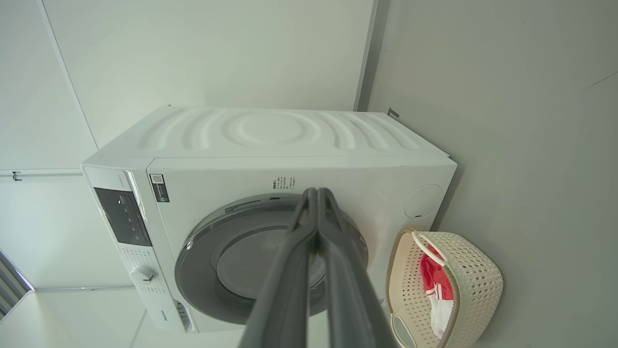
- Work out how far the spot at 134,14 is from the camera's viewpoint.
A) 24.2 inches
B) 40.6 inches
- A)
